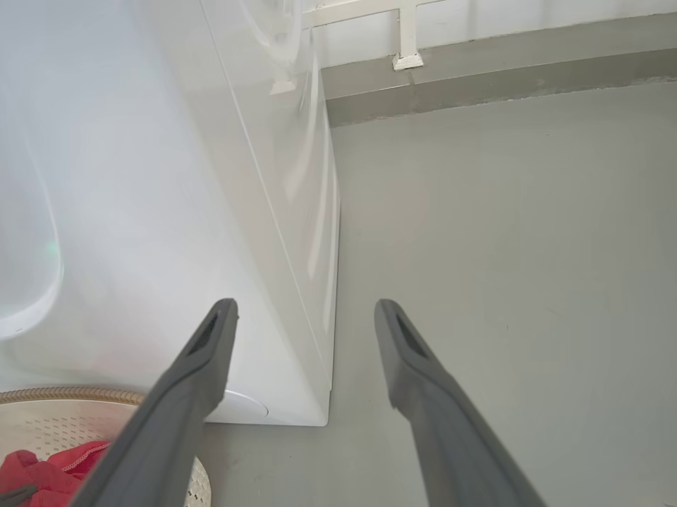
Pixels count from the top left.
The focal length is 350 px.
(1) How far off is the washing machine @ (x=139, y=210) from whoever took this picture?
Solution: 16.3 centimetres
(2) How far off is the spot at pixel (x=481, y=286) from whoever took this picture?
Solution: 52.7 centimetres
(3) How far off is the spot at pixel (x=134, y=41) from whoever took this picture?
Solution: 11.3 centimetres
(4) How far off is the spot at pixel (x=357, y=128) from whoever took this picture?
Solution: 96.0 centimetres
(5) How far off is the spot at pixel (x=591, y=210) from whoever took this picture?
Solution: 61.2 centimetres
(6) How far off is the spot at pixel (x=246, y=320) from whoever took this picture?
Solution: 22.8 centimetres
(7) Let me check the distance from the spot at pixel (x=368, y=211) to the washing machine @ (x=139, y=210).
Solution: 55.7 centimetres
(8) what depth is the spot at pixel (x=552, y=466) at
Solution: 35.2 centimetres
